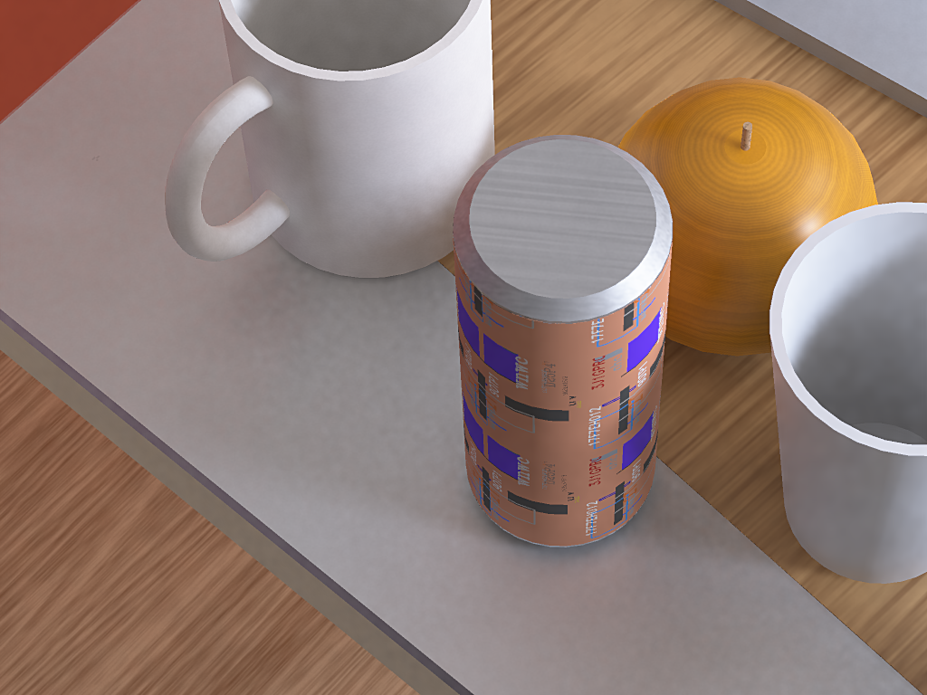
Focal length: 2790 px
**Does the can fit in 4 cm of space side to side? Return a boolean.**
False

